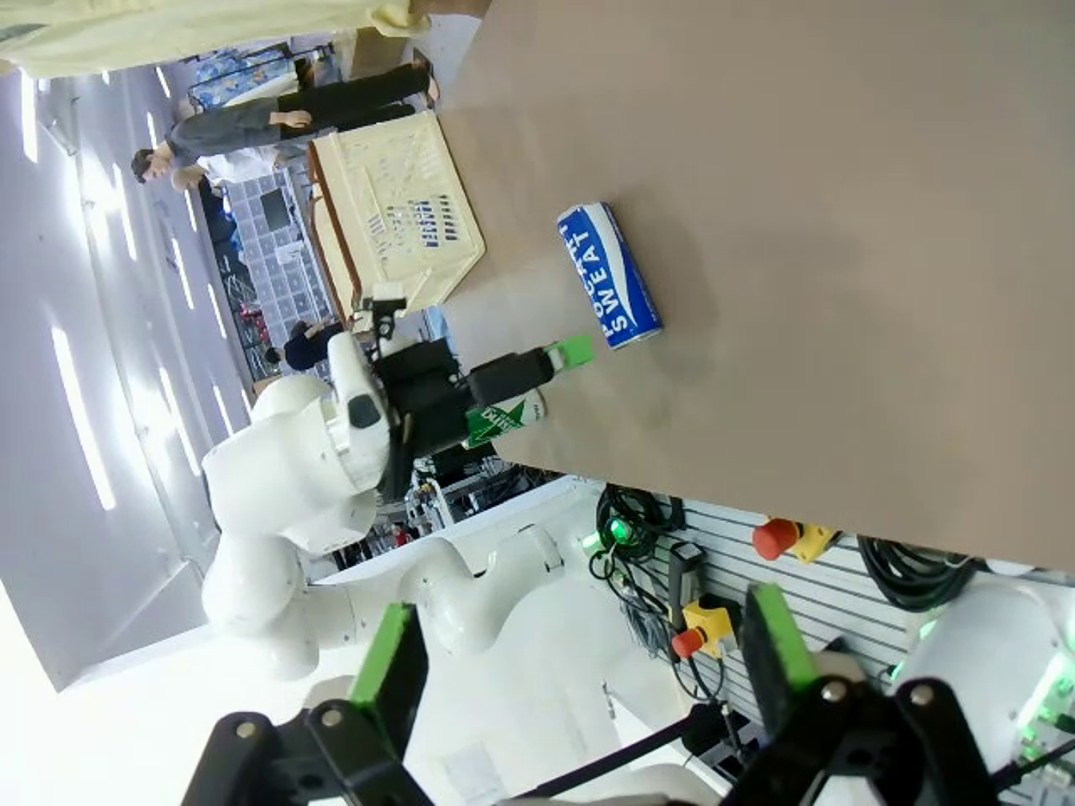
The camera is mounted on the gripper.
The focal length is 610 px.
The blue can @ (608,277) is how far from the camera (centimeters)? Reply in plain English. The blue can @ (608,277) lies at roughly 51.2 cm from the camera.
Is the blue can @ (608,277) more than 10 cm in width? no
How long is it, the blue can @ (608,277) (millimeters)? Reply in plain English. The physical length of the blue can @ (608,277) comes to roughly 127 mm.
